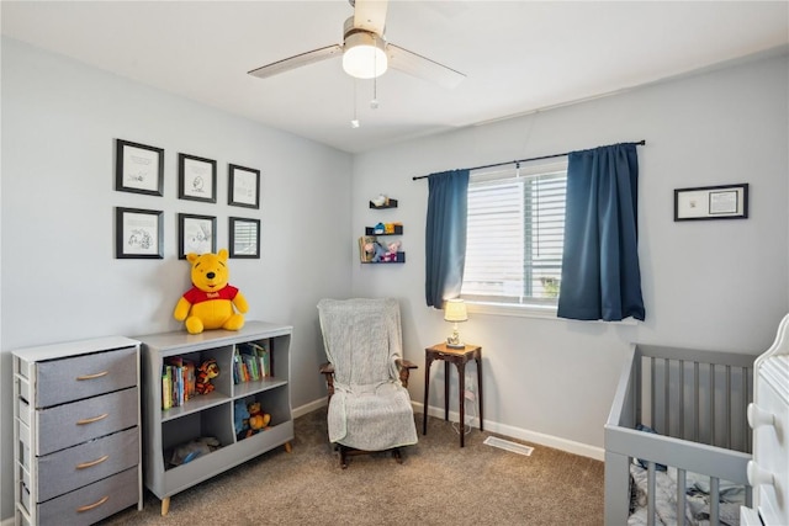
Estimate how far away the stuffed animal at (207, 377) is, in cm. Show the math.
Endpoints: (210, 359), (204, 394)
Actual span ≈ 23.0 cm
Apparent span = sqrt((210 - 204)^2 + (394 - 359)^2) = 36 px
Focal length ≈ 390 px
Distance from the camera = focal length * actual span / apparent span = 390 * 23.0 / 36 = 249.2 cm
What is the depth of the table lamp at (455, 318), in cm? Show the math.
Endpoints: (456, 297), (456, 348)
Actual span ≈ 40.1 cm
Apparent span = 348 - 297 = 51 px
Distance from the camera = focal length * actual span / apparent span = 390 * 40.1 / 51 = 306.6 cm
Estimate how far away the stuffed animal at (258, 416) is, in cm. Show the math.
Endpoints: (257, 401), (257, 432)
Actual span ≈ 21.3 cm
Apparent span = 432 - 401 = 31 px
Distance from the camera = focal length * actual span / apparent span = 390 * 21.3 / 31 = 268.0 cm
